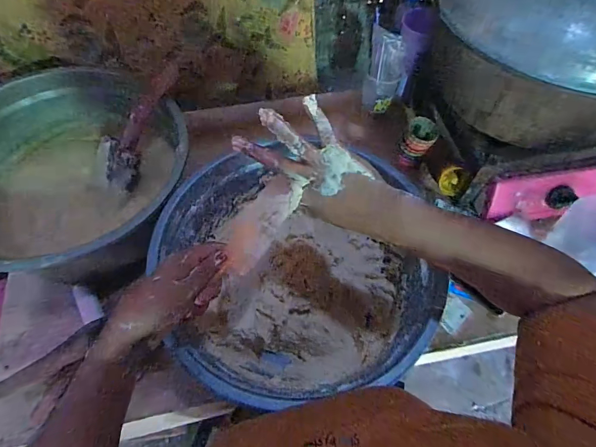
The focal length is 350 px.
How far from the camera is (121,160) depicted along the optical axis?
644 mm

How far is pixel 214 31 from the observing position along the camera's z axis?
30.17 inches

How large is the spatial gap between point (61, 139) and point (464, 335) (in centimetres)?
88.2

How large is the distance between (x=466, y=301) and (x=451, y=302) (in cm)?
2.5

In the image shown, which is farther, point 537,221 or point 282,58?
point 282,58

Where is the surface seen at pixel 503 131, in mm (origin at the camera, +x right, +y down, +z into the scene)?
(337, -150, 577)

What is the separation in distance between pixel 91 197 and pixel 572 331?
2.436ft

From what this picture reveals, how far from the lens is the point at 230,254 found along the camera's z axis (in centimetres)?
37.9

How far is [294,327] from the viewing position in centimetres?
54.8

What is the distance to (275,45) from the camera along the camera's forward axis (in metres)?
0.833

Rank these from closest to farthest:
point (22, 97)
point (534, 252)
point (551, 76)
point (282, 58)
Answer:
point (534, 252) → point (551, 76) → point (22, 97) → point (282, 58)

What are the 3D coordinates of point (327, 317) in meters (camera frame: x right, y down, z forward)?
(0.046, 0.148, 0.558)

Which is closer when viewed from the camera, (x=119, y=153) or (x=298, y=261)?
(x=298, y=261)

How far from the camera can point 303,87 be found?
0.942 m

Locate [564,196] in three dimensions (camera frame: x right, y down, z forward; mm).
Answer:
(493, -49, 652)

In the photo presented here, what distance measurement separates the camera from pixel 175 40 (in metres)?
0.771

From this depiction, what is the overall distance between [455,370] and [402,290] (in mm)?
1019

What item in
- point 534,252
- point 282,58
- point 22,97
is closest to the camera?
point 534,252

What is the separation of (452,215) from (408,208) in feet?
0.154

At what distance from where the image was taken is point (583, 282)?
34.7 cm

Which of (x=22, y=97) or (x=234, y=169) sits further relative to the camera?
(x=22, y=97)

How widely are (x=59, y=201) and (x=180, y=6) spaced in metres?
0.454

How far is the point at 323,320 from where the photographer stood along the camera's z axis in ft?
1.823
